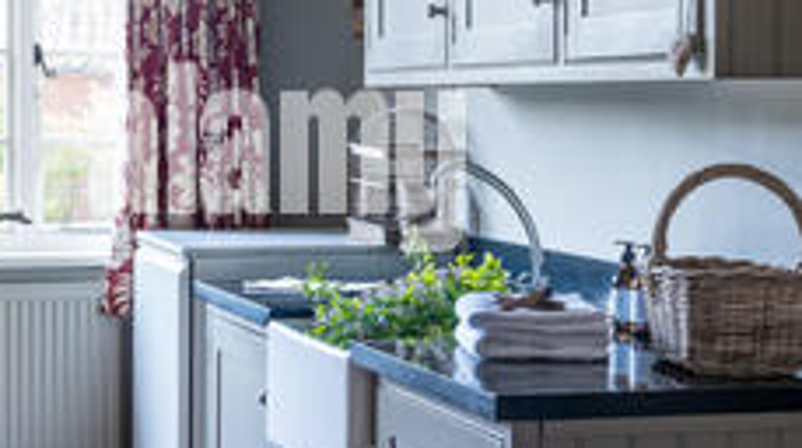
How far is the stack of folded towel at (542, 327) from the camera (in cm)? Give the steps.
Edge pixels: (455, 324), (610, 334)
True size ≈ 25.5 cm
Size in pixels = √((610 - 455)² + (334 - 324)²) = 155 px
Focal length ≈ 1940 px
Distance = focal length × true size / size in pixels = 1940 × 25.5 / 155 = 319.2 cm
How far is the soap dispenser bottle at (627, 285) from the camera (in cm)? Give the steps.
Edge pixels: (623, 241), (631, 341)
True size ≈ 18.9 cm
Size in pixels = √((631 - 623)² + (341 - 241)²) = 100 px
Distance = focal length × true size / size in pixels = 1940 × 18.9 / 100 = 366.7 cm
